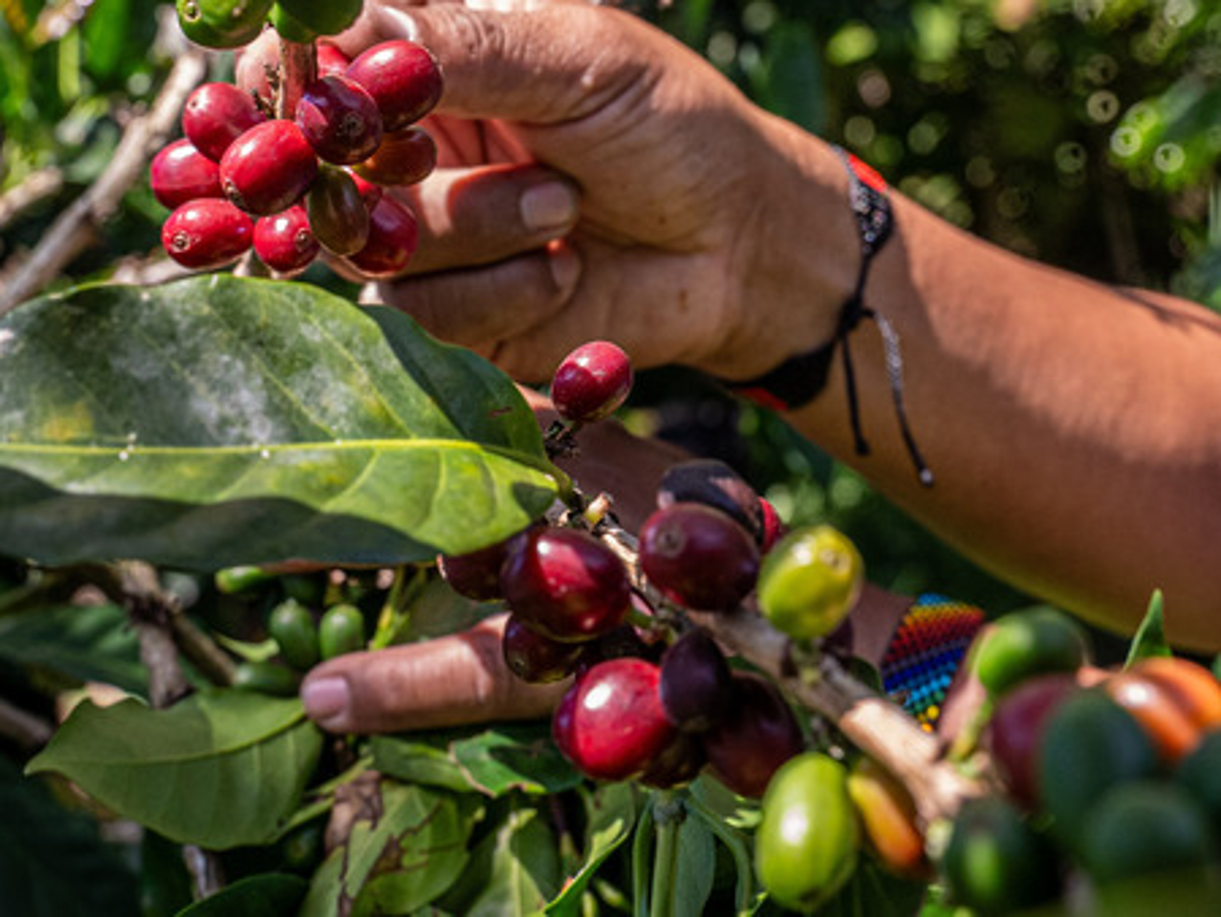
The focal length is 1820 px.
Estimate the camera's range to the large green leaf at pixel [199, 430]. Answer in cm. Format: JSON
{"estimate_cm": 26.8}

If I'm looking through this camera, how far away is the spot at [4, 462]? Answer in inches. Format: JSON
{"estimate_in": 10.0}

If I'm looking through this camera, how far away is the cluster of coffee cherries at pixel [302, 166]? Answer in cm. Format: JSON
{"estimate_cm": 30.4}

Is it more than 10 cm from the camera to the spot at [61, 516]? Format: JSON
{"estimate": true}

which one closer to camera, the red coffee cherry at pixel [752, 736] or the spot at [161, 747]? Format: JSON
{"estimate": "red coffee cherry at pixel [752, 736]"}

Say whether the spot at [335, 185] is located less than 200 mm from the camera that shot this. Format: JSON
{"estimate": false}

